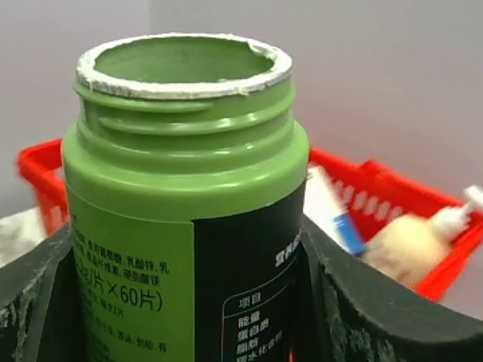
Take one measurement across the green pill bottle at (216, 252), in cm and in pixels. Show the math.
Actual size: about 4.4 cm
Opposite edges: (75, 252), (298, 252)
Size in the image = 298 - 75 = 223 px
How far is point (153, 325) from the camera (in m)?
0.095
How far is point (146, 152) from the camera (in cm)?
8.5
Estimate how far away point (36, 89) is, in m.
0.911
